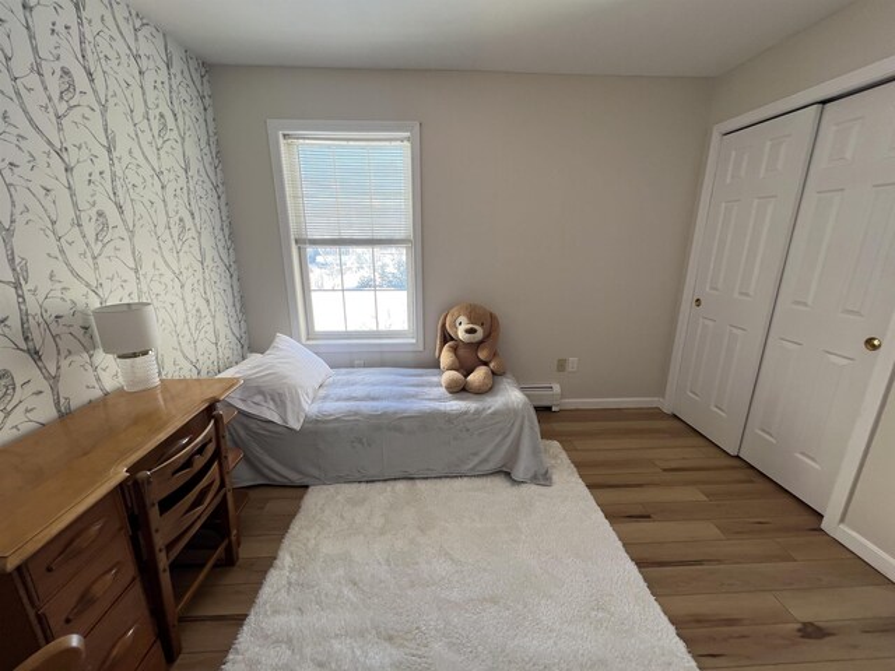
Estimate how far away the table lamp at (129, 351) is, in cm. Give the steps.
Edges: (127, 302), (127, 391)
True size ≈ 35.0 cm
Size in pixels = 391 - 302 = 89 px
Focal length ≈ 360 px
Distance from the camera = focal length × true size / size in pixels = 360 × 35.0 / 89 = 141.6 cm
